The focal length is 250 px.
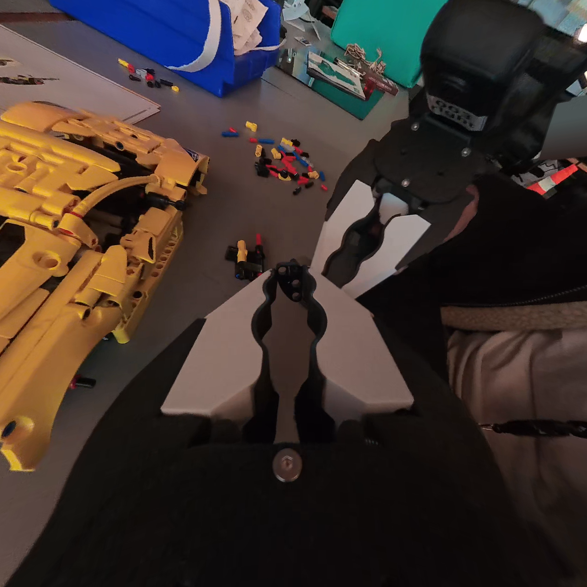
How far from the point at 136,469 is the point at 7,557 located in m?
0.12

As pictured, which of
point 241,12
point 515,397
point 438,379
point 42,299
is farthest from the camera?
point 241,12

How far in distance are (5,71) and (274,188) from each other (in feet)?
0.94

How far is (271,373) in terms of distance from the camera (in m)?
0.18

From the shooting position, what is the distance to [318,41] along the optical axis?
3.034 feet

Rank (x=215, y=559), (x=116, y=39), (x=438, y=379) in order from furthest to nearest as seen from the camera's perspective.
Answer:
1. (x=116, y=39)
2. (x=438, y=379)
3. (x=215, y=559)

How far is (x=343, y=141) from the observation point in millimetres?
466

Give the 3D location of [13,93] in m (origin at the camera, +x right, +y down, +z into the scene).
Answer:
(-0.264, -0.189, 0.232)

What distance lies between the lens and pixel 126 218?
0.545ft

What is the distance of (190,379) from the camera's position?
7.1cm

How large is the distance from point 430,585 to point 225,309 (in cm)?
8.6

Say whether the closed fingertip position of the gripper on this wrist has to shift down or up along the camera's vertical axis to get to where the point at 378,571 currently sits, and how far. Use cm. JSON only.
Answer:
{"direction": "down", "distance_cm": 5.7}

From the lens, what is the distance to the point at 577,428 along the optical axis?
0.586ft

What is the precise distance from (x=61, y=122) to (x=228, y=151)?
0.556 ft

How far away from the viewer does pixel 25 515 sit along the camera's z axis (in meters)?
0.11

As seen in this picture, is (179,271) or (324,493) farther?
(179,271)

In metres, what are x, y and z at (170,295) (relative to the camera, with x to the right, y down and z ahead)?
(-0.091, 0.002, 0.183)

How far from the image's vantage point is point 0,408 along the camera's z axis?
0.09 meters

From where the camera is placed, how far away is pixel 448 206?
0.582 feet

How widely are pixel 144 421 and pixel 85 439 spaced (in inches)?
4.10

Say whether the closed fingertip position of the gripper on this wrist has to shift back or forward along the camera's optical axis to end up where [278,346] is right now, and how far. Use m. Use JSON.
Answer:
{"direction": "forward", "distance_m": 0.039}

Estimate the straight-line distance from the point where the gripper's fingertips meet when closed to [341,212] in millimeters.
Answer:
80

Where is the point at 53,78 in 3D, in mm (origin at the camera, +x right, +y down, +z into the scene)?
(-260, -233, 267)

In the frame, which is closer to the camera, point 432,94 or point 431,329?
point 432,94

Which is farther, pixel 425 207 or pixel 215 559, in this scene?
pixel 425 207

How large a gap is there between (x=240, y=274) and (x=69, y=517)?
16.5cm

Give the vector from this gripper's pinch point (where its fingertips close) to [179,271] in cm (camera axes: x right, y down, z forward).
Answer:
(-9.1, -0.3, 4.4)
